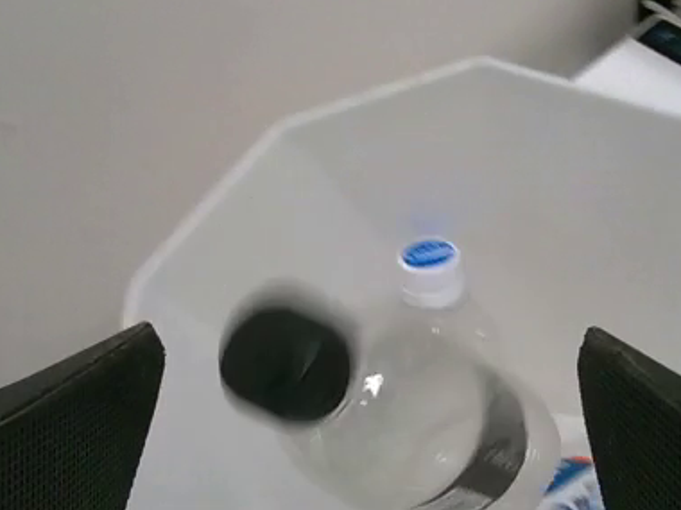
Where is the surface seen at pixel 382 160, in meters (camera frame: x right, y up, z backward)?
(0.018, 0.039, -0.293)

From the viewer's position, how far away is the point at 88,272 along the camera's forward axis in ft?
1.844

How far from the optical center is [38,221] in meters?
0.514

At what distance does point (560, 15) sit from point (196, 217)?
479mm

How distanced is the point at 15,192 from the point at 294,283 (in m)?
0.275

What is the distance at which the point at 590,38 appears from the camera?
0.668 metres

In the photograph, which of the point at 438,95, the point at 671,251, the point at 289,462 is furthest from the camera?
the point at 289,462

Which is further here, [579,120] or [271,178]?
[271,178]

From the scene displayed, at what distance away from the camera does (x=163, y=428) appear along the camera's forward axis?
25.4 cm

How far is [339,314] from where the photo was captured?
13.08 inches

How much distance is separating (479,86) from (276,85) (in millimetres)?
298

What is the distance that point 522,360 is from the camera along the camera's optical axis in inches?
14.29

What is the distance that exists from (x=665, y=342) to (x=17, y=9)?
39.3cm

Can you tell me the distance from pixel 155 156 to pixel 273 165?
0.263 meters

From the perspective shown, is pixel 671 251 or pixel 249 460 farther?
pixel 249 460

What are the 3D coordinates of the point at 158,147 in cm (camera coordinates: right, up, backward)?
(-13.1, 7.8, -52.2)

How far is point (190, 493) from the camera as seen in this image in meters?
0.254

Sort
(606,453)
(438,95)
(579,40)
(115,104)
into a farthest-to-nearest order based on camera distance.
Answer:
(579,40) > (115,104) > (438,95) > (606,453)

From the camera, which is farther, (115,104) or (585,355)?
(115,104)

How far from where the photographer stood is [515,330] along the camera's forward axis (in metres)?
0.351

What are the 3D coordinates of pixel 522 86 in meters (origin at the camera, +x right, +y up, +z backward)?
(0.066, 0.061, -0.252)

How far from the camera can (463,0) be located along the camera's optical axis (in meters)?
0.569

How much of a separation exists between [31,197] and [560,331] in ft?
1.209
